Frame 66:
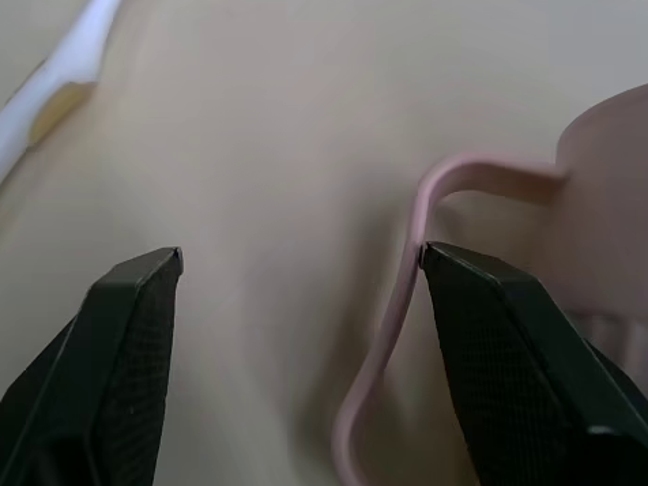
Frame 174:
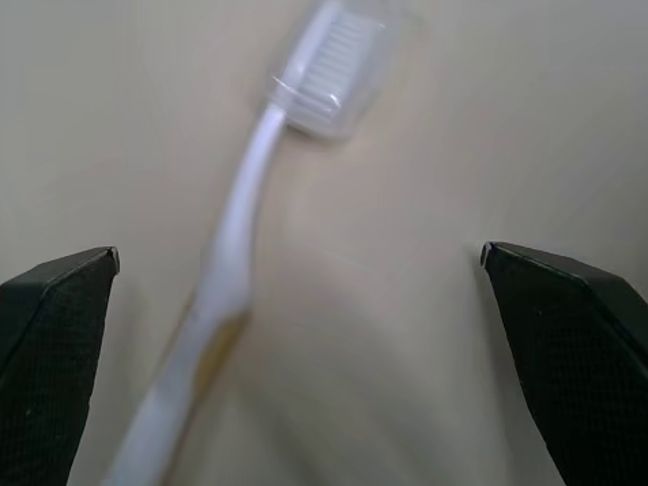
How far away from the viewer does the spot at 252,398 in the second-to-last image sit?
~118 millimetres

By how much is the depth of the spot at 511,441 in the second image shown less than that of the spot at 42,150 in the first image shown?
28 millimetres

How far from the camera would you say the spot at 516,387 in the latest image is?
~103 millimetres

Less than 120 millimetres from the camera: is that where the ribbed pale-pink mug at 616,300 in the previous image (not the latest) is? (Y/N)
Y

